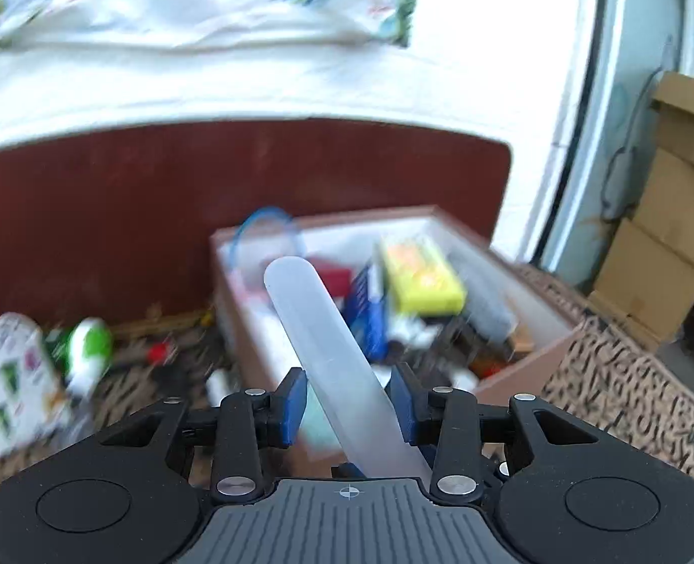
The real-world distance between the open cardboard box at pixel column 522, row 378 and the yellow pack at pixel column 419, row 275 is approximately 14 cm.
Comparing the frosted translucent plastic tube at pixel column 326, row 348 and the open cardboard box at pixel column 522, row 378, the smaller distance from the camera belongs to the frosted translucent plastic tube.
Of the point at column 71, row 214 and the point at column 221, row 207, nearest the camera position is the point at column 71, row 214.
Along the camera's viewing axis, the yellow pack at pixel column 419, row 275 is 37 cm out.
The lettered tablecloth at pixel column 633, row 398 is at a depth of 40 cm.
From the viewpoint of this photo, the point at column 338, row 389 is 14 cm away.
